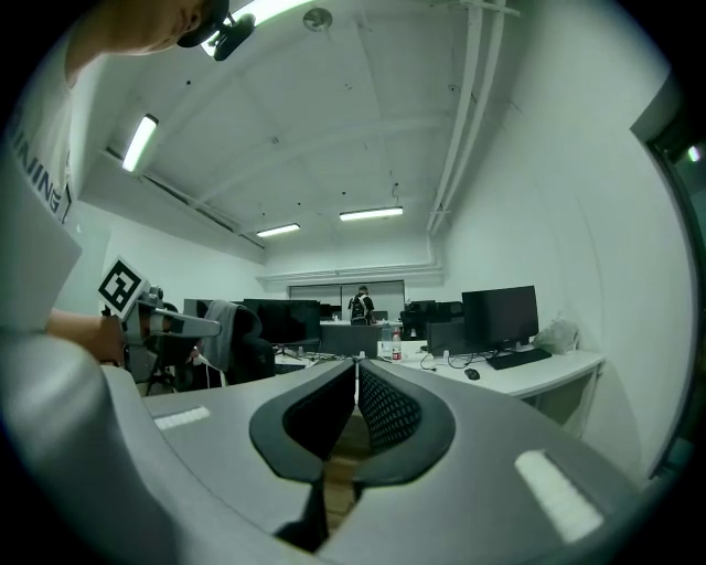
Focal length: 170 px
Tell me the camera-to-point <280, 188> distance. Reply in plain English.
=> Point <280, 188> sits 295 centimetres from the camera.
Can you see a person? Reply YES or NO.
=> YES.
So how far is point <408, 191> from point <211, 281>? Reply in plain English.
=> Measured point to point, point <408, 191> and point <211, 281> are 503 centimetres apart.
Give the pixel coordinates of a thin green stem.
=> I don't see a thin green stem.
